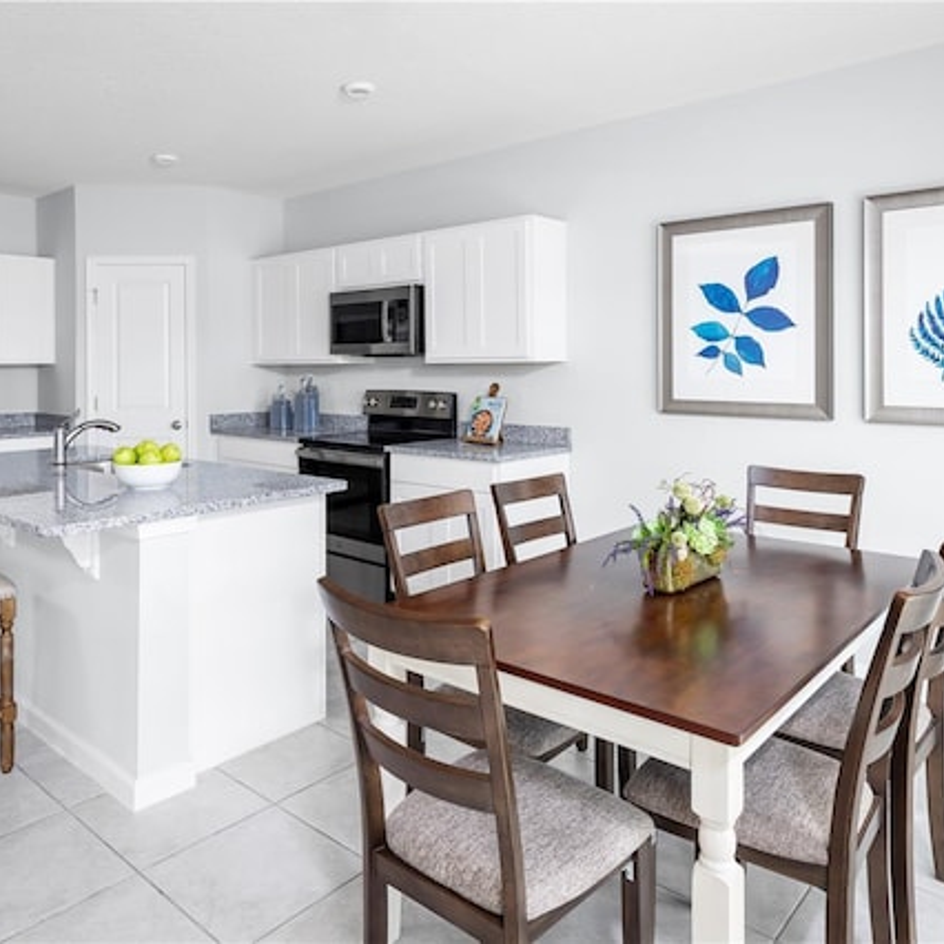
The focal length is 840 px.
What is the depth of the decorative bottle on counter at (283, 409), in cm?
573.0
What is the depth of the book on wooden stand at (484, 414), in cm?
456.2
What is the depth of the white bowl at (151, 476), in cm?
280.7
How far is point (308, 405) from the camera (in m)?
5.633
